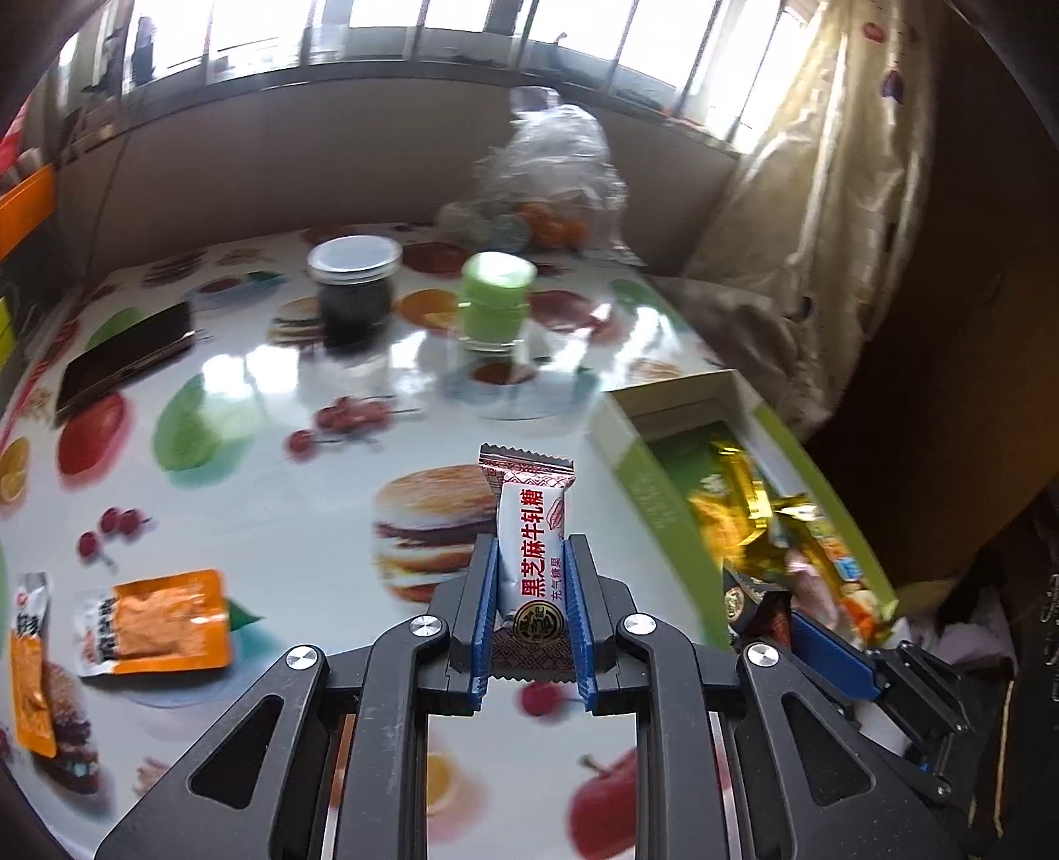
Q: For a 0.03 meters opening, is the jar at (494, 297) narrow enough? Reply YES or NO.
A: NO
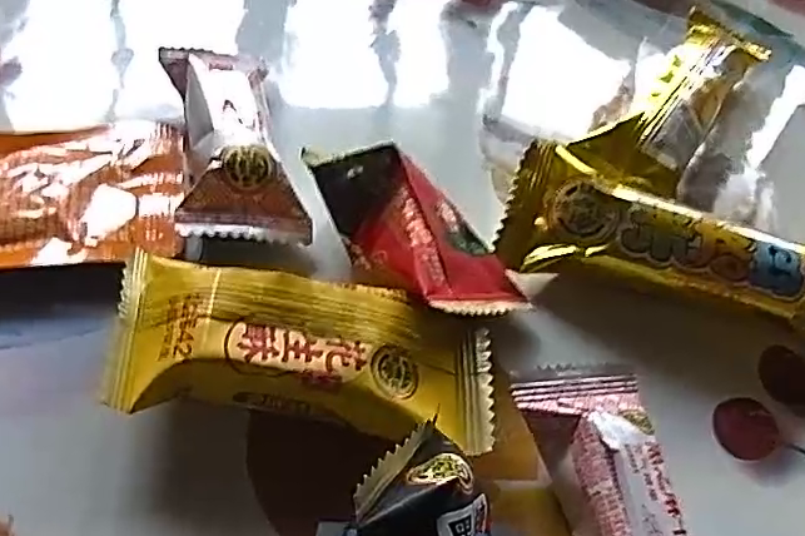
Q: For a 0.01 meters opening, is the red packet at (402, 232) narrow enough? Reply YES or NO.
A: NO
